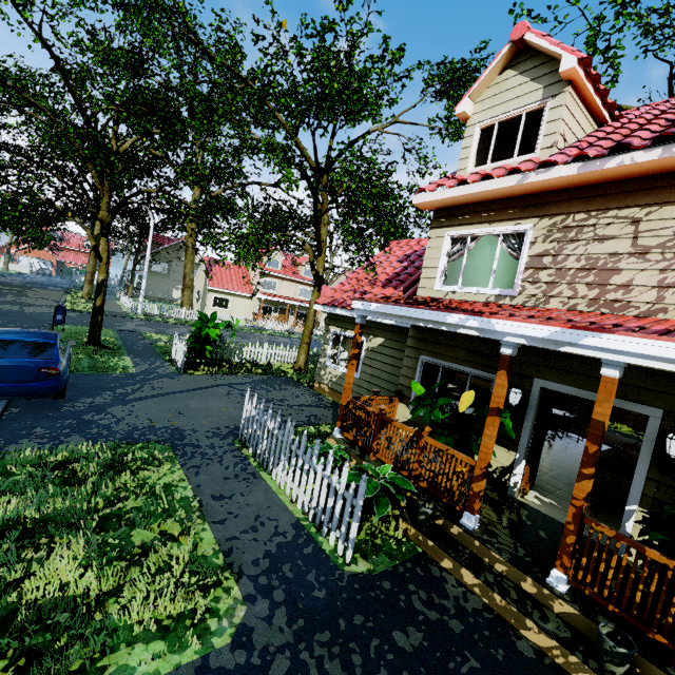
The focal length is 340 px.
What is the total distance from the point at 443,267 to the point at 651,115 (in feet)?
15.7

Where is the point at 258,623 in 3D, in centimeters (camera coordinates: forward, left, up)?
(340, 79, -289)

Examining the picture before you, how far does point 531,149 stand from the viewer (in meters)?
9.34

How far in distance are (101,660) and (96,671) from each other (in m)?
0.08

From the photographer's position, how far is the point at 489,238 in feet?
32.4

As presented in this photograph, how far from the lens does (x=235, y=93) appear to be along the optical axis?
2912 cm

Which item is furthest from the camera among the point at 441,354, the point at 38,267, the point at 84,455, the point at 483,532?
the point at 38,267

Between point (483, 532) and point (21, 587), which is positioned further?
point (483, 532)

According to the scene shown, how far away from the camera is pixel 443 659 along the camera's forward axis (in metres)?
3.38

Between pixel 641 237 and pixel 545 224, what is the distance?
148 centimetres

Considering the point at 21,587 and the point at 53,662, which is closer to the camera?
the point at 53,662

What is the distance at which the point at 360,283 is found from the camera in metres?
12.4

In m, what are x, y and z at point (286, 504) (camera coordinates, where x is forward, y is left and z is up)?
(5.52, 0.84, -2.73)

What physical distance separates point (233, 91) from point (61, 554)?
116 feet

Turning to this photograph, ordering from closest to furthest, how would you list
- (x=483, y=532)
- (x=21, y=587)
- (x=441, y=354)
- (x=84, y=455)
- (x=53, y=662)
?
(x=53, y=662) → (x=21, y=587) → (x=483, y=532) → (x=84, y=455) → (x=441, y=354)

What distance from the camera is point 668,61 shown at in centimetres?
1623

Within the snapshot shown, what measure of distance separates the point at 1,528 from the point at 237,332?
26.1 m

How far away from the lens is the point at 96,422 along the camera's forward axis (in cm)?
722

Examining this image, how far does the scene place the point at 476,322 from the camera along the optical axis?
5.02m

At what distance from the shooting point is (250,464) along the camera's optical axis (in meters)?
6.59

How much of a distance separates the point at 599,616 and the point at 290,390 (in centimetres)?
976

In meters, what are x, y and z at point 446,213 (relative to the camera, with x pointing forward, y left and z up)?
(8.09, -2.62, 2.97)

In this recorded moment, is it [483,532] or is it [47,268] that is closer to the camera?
[483,532]
